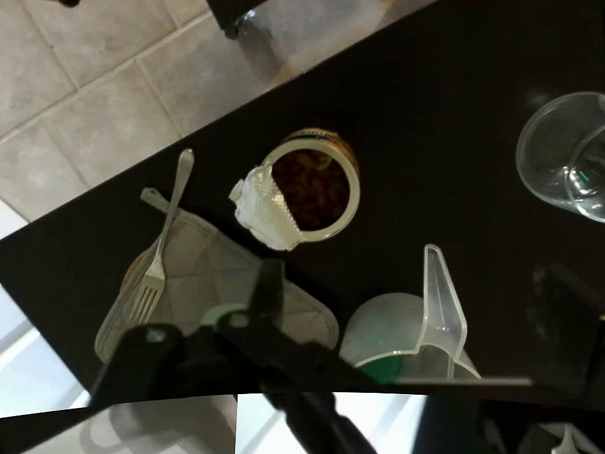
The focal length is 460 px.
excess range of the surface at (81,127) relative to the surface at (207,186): 80.5 cm
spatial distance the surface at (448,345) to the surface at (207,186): 25.8 cm
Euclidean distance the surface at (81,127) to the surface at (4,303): 47.9 cm
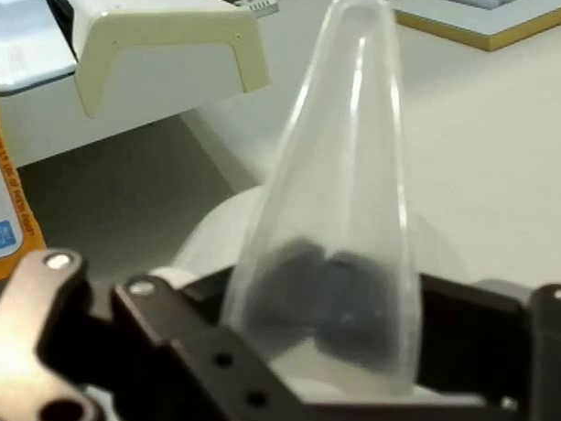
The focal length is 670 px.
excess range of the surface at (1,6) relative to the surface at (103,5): 33.6 cm
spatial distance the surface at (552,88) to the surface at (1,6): 75.6 cm
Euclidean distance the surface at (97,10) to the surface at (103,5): 3.5 cm
